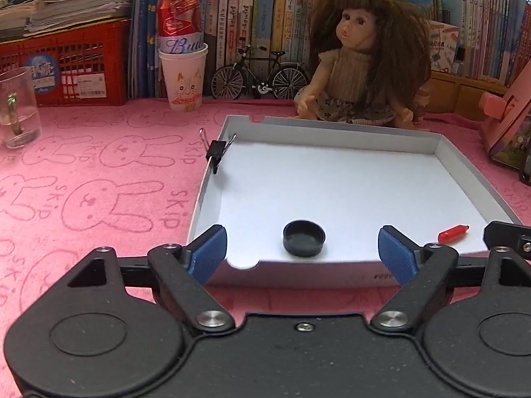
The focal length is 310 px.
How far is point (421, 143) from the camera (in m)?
0.411
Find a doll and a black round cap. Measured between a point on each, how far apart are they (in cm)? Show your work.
Doll: at (359, 61), depth ≈ 43.8 cm
Black round cap: at (304, 238), depth ≈ 23.8 cm
Difference in the image plane ≈ 22.3 cm
Depth difference = 43.8 - 23.8 = 20.0 cm
Total distance = sqrt(difference in the image plane^2 + depth difference^2) = sqrt(22.3^2 + 20.0^2) = 30.0 cm
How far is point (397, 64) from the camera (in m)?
0.408
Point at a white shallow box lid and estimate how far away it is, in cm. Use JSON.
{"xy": [454, 153], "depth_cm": 37.5}
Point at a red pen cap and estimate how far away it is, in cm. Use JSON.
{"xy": [453, 233], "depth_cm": 26.2}
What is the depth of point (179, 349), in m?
0.048
